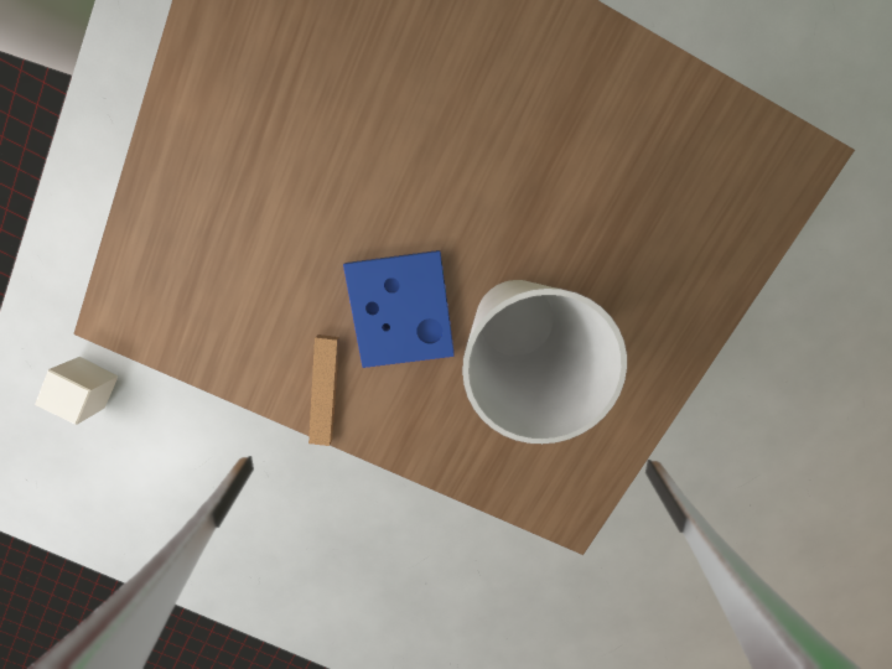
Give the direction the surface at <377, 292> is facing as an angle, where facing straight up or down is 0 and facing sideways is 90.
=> 1°
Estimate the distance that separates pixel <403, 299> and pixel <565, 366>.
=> 12.3 cm
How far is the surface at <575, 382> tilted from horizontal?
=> 83°
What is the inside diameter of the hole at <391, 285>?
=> 1.1 cm
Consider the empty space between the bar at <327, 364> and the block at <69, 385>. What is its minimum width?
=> 15.2 cm
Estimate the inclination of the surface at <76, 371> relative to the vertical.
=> 0°
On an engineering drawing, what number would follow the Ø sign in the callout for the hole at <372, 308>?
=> 1.0 cm
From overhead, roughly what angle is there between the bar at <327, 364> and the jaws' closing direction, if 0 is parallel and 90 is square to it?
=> 83°
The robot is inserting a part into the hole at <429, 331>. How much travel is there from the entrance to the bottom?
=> 0.6 cm
